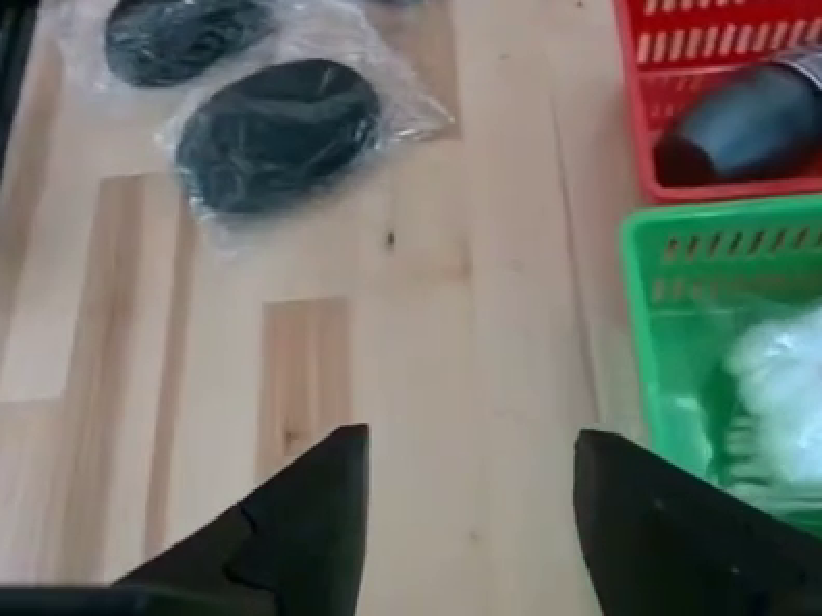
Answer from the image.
<question>Which is closer to the gripper's fingertips, the adjoining green basket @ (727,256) or the red tray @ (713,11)?</question>
<answer>the adjoining green basket</answer>
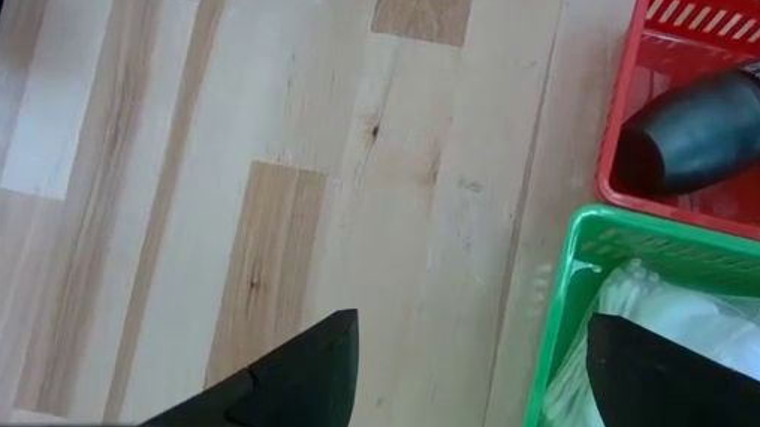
<question>Which is closer to the gripper's fingertips, the dark bottle @ (720,123) or the red tray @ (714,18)?</question>
<answer>the dark bottle</answer>
